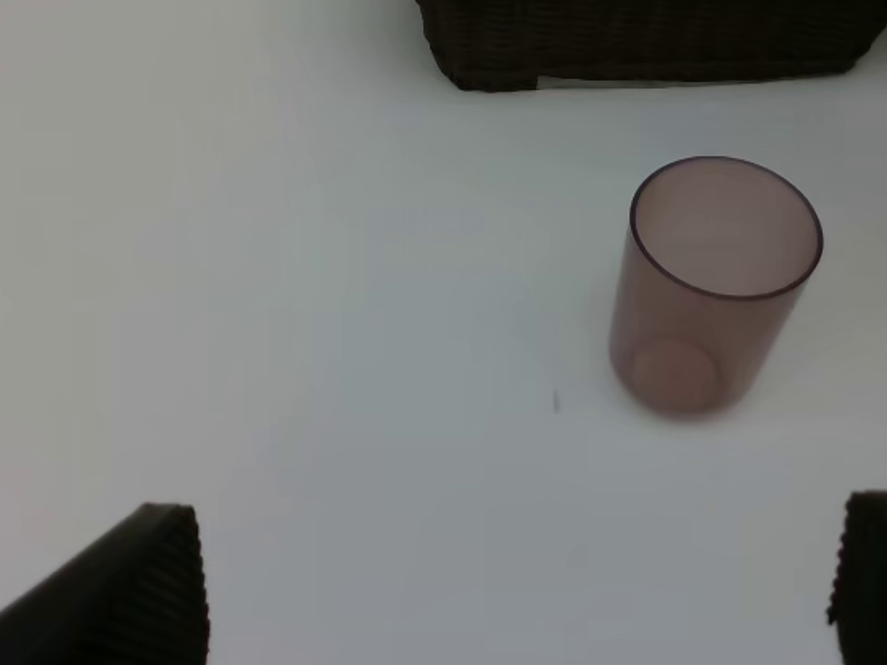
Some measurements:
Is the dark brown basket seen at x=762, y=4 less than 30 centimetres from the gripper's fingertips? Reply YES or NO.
NO
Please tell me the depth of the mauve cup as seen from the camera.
38.8 centimetres
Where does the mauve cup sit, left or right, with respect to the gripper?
Right
